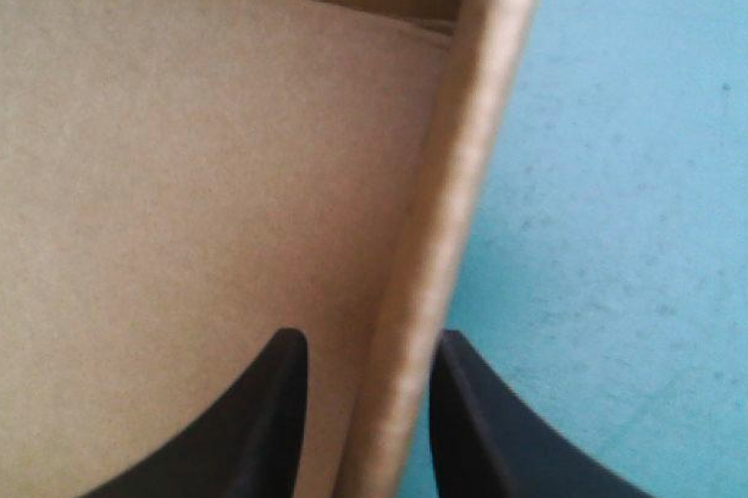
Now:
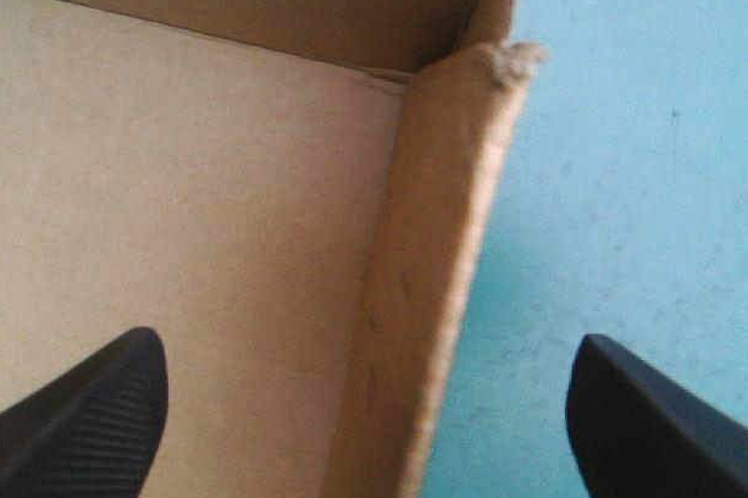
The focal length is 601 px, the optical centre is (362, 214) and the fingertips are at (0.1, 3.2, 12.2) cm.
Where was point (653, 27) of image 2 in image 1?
[708, 1]
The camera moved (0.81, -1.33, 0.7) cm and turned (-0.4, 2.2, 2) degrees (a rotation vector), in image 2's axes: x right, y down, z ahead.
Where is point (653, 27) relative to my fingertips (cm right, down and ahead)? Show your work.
Same point in image 1: (708, 1)
Lens distortion: small
Corrected for the turn = (708, 1) rotated by (0.4, -2.2, -2) degrees = (671, -11)
Disparity in y = -11 - 27 = -38 px
Pixels from centre = -11 - 214 = -225 px
Depth = (focal length * move down - pixels from centre * move ahead) / disparity = (601 * (-1.33) - (-225) * 0.7) / (-38) = (-799.33 - (-157.5)) / (-38) = -641.83 / (-38) = 16.9 cm
Right of the camera = (x - centre x) * depth / focal length = (653 - 362) * 16.9 / 601 = 8.2 cm
Down from the camera = (y - centre y) * depth / focal length = (27 - 214) * 16.9 / 601 = -5.3 cm
From the fingertips = (right, down, depth) - fingertips = (8.2, -5.3, 16.9) - (0.1, 3.2, 12.2) = (8.1, -8.5, 4.7) cm
Between the fingers? no
